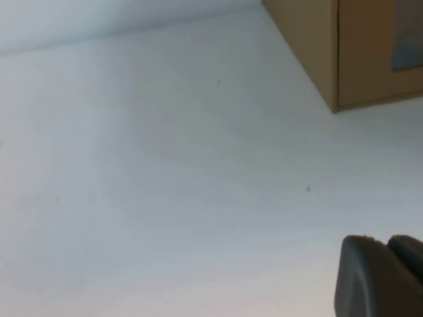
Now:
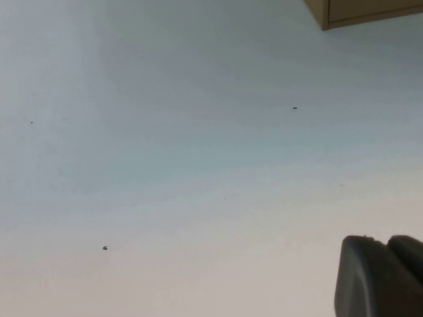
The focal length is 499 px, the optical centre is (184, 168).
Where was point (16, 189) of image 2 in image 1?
[39, 274]
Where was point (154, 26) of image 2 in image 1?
[171, 109]
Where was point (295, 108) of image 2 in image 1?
[309, 192]
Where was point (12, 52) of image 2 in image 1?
[37, 134]
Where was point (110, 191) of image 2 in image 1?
[130, 276]
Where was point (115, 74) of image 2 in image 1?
[134, 156]
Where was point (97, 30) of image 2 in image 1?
[117, 113]
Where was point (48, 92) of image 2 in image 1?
[70, 175]
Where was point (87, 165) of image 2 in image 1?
[108, 249]
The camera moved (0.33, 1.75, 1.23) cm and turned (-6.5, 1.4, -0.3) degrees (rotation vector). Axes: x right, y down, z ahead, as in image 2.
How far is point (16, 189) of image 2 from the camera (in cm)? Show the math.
Same point in image 1: (39, 274)
Lens distortion: small
Corrected for the turn = (39, 274) rotated by (6.5, -1.4, 0.3) degrees = (28, 216)
Parallax in y = 216 - 189 = 27 px
Pixels from centre = 216 - 168 = 48 px
Depth = (focal length · move down - pixels from centre · move ahead) / parallax = (499 · 1.75 - 48 · 1.23) / 27 = (873.25 - 59.04) / 27 = 814.21 / 27 = 30.2 cm
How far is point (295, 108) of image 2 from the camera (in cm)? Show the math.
Same point in image 1: (309, 192)
Lens distortion: small
Corrected for the turn = (309, 192) rotated by (6.5, -1.4, 0.3) degrees = (296, 136)
Parallax in y = 136 - 108 = 28 px
Pixels from centre = 136 - 168 = -32 px
Depth = (focal length · move down - pixels from centre · move ahead) / parallax = (499 · 1.75 - (-32) · 1.23) / 28 = (873.25 - (-39.36)) / 28 = 912.61 / 28 = 32.6 cm
